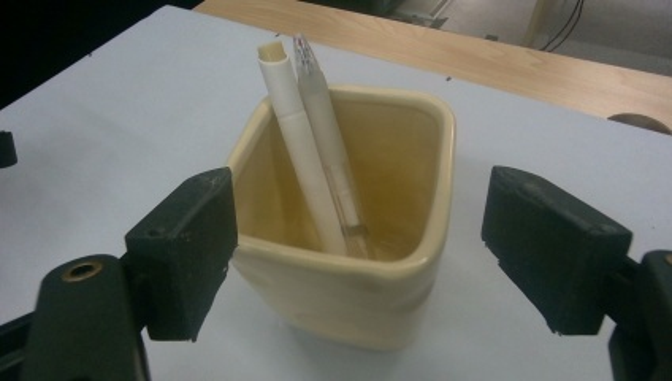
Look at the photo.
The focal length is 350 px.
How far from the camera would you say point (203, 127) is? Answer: 312 mm
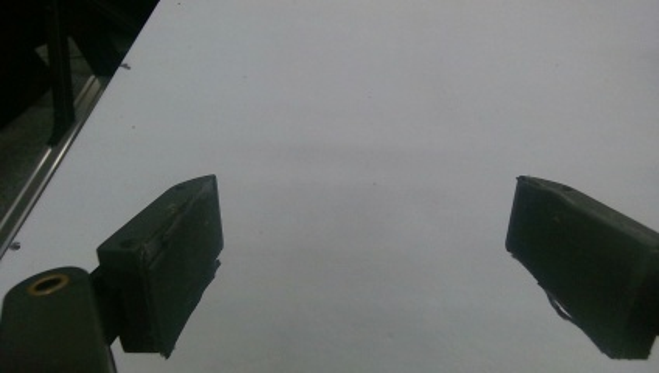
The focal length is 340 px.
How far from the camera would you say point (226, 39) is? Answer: 235 mm
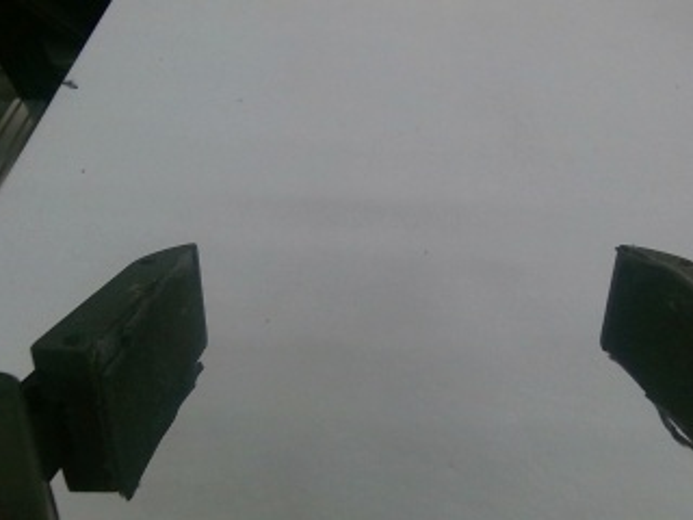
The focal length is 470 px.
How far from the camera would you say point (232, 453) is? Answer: 127 mm
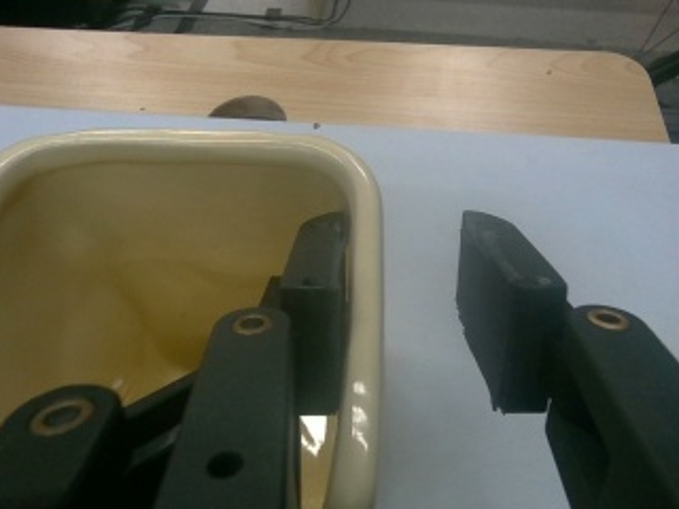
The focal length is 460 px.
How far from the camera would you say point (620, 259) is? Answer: 196 mm
